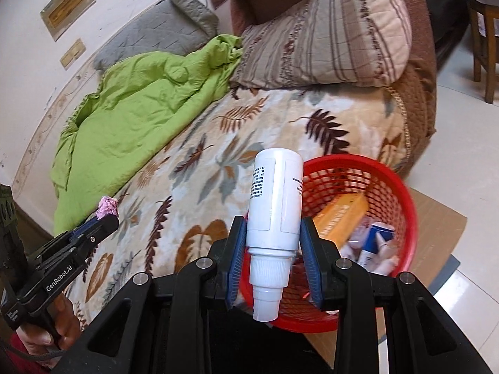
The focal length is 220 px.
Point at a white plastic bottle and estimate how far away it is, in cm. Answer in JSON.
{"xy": [275, 201], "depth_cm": 11.0}
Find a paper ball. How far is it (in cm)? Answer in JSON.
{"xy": [108, 207], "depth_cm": 17.5}
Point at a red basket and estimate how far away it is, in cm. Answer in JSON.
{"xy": [401, 191], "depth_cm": 18.2}
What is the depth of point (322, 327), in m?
0.14
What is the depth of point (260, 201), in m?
0.11
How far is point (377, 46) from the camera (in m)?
0.28
